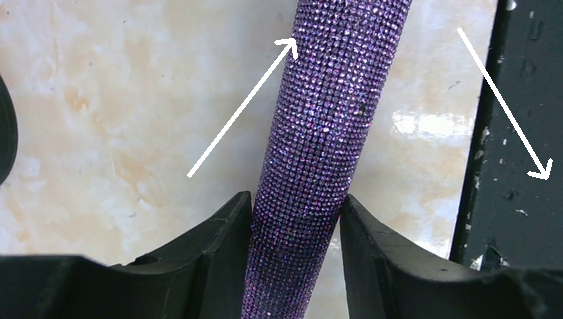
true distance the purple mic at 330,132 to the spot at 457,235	9.4cm
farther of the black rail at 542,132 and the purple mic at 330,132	the black rail
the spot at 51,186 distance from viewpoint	19.7cm
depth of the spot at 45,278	3.4cm
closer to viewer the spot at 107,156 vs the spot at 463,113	the spot at 463,113
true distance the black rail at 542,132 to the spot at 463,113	3.4cm
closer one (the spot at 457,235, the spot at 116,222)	the spot at 457,235
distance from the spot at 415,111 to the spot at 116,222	17.9cm
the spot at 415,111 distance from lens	14.5cm
